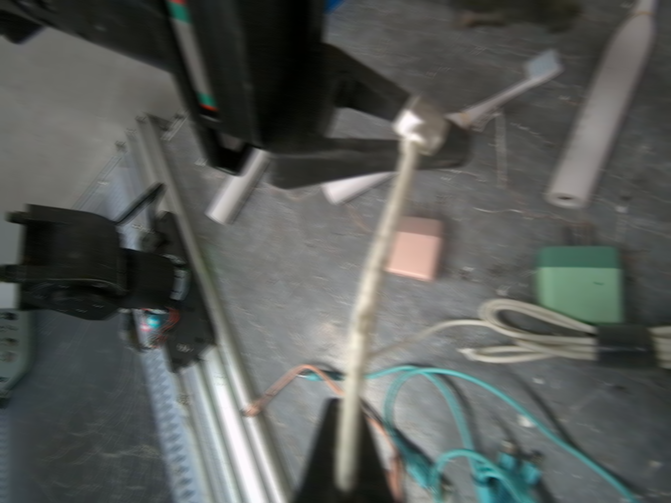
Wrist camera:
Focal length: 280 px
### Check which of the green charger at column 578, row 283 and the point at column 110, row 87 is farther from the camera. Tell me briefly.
The point at column 110, row 87 is further.

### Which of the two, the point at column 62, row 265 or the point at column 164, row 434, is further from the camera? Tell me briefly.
That's the point at column 164, row 434.

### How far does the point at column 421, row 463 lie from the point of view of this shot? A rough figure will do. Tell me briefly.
21 centimetres.

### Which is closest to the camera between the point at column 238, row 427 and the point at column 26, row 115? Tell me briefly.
I'd say the point at column 238, row 427.

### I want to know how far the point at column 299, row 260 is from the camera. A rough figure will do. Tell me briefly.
Roughly 30 centimetres from the viewpoint.

